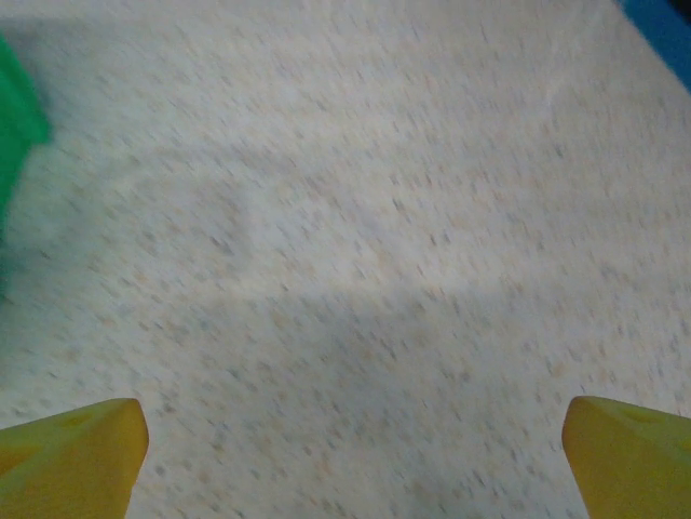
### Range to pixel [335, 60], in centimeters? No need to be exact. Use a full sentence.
The estimated depth of pixel [335, 60] from the camera is 27 cm.

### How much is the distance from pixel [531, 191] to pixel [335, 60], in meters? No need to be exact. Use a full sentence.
Going straight from pixel [531, 191] to pixel [335, 60] covers 0.15 m.

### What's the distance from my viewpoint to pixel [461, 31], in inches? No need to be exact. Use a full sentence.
Looking through the camera, pixel [461, 31] is about 12 in away.

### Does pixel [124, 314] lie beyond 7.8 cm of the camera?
yes

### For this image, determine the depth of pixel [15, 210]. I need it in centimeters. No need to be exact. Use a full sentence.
In camera coordinates, pixel [15, 210] has a depth of 19 cm.

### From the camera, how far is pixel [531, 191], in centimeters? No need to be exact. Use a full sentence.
The depth of pixel [531, 191] is 22 cm.

